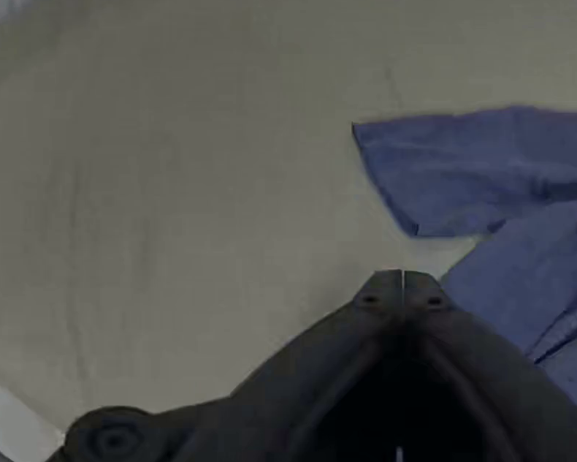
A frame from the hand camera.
Measure how far the spot at pixel (550,139) and the spot at pixel (147,172) are from each other. Answer in centimeters.
44.4 centimetres
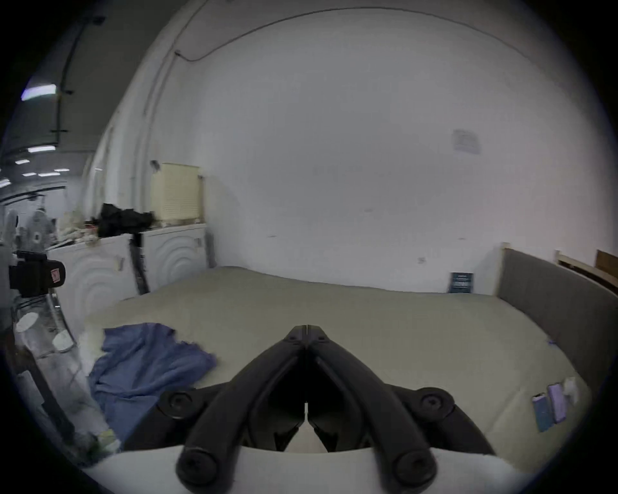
Measure how far the spot at pixel (275,369) and the spot at pixel (446,150) are from each other. Answer in centimeters.
127.3 centimetres
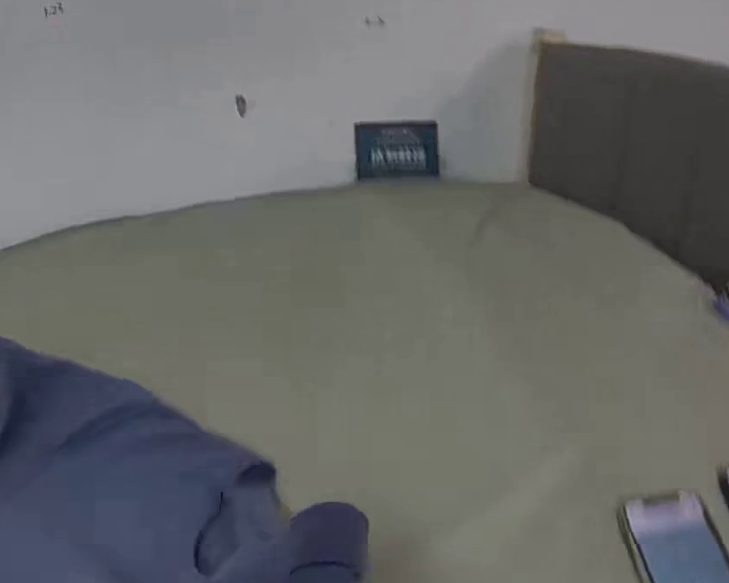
Measure how far the spot at pixel (361,276) and the spot at pixel (452,241) are from each other. Answer in centimeters.
14.7 centimetres
